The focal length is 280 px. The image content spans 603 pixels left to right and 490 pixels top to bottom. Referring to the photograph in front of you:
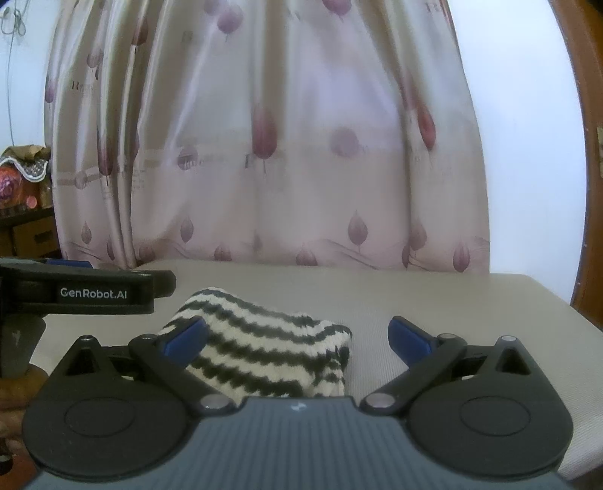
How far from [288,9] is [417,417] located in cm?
89.7

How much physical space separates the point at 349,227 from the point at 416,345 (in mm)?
656

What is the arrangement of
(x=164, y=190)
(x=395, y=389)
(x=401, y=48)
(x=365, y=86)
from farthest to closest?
1. (x=164, y=190)
2. (x=365, y=86)
3. (x=401, y=48)
4. (x=395, y=389)

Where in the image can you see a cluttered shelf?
[23, 188]

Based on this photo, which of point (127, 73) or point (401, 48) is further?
point (127, 73)

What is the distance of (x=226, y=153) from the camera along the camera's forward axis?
754 mm

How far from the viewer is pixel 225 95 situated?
0.71m

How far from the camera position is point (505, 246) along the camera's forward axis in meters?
0.65

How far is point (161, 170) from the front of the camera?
2.525 feet

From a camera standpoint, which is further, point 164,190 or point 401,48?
point 164,190

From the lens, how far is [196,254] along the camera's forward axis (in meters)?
0.86

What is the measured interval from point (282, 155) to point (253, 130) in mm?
98

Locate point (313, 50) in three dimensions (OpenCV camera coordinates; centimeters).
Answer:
(3.9, -54.9, 62.5)

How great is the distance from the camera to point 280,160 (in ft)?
2.25

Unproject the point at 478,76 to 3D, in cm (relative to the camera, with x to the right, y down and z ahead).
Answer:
(50.8, -49.3, 55.7)

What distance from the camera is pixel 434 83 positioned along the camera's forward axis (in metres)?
0.57

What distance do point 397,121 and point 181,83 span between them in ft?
2.15

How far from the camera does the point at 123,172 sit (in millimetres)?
744
